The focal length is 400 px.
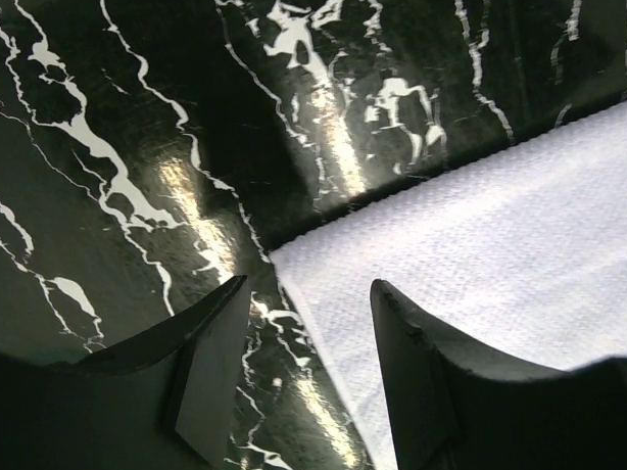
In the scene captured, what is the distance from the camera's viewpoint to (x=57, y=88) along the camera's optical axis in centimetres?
16.1

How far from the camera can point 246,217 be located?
0.196 meters

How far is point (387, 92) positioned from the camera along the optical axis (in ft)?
0.600

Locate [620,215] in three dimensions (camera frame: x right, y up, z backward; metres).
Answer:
(0.175, 0.011, -0.224)

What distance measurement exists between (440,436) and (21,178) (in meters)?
0.191

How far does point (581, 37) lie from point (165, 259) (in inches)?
8.96

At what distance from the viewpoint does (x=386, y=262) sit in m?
0.214

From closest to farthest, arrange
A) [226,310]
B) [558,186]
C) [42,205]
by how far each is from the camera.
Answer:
[226,310] < [42,205] < [558,186]

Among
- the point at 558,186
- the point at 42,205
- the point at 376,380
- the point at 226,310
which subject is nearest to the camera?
the point at 226,310

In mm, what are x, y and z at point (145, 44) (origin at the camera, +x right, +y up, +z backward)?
(-68, 77, -160)

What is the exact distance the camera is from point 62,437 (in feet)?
0.155

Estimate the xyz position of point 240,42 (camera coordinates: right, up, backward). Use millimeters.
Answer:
(-30, 80, -165)

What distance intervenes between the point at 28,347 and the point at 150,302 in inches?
2.66

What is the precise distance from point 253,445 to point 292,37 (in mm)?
243

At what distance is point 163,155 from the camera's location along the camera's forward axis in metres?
0.178

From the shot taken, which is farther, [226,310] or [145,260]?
[145,260]

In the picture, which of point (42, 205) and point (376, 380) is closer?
point (42, 205)

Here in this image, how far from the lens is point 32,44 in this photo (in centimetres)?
15.3

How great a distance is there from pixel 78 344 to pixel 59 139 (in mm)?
108

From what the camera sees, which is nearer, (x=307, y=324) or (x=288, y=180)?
(x=288, y=180)

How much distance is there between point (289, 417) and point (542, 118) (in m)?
0.228

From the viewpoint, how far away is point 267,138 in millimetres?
182

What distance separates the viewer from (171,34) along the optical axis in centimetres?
16.0
